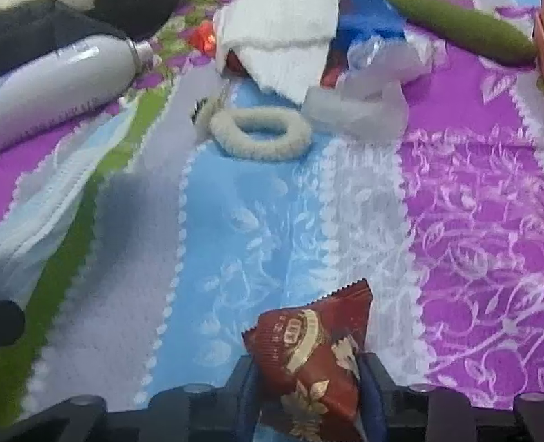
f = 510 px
[request] Between pixel column 28, row 347 and pixel column 481, row 339, what's the distance (centimeters)? Answer in JSON.
[reply] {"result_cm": 20.3}
[request] Depth of pixel column 163, row 106 from the viewer (centimeters)? Answer in JSON.
[reply] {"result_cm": 37.2}
[request] Is pixel column 373, row 318 less than 42 centimeters from the camera? Answer in JSON.
[reply] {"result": true}
